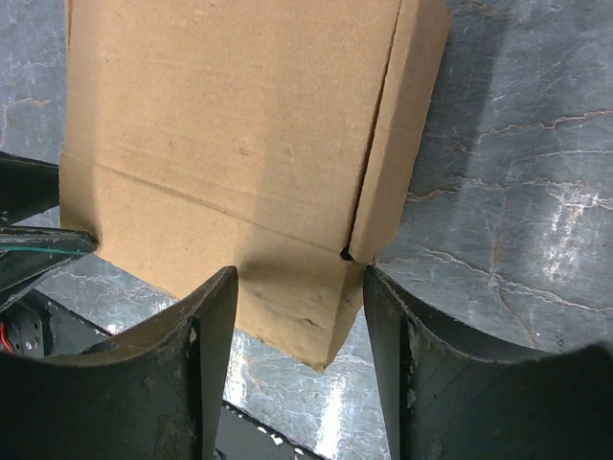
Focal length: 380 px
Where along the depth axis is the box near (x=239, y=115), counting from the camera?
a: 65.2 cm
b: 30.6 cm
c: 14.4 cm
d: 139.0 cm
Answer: c
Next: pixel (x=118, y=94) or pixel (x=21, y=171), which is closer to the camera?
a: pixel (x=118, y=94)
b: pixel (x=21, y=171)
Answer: a
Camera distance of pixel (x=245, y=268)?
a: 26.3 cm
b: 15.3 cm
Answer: b
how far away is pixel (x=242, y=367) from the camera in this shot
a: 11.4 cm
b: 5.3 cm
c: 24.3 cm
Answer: c
